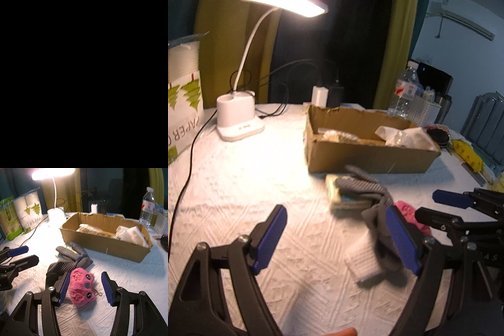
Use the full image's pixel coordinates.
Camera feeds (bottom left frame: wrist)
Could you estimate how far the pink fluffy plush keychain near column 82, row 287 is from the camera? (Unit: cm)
Looks like 12.9 cm.
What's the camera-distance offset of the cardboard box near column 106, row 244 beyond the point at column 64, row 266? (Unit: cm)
Depth difference is 3.4 cm.
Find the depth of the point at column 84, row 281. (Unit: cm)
13.6 cm from the camera.
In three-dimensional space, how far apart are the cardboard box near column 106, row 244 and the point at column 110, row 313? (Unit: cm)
That's roughly 16.0 cm.
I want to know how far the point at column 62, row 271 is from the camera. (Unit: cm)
Roughly 15.5 cm.
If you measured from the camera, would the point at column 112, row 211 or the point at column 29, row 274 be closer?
That's the point at column 29, row 274.
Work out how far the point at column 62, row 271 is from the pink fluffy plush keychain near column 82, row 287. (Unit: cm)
Close to 5.3 cm.
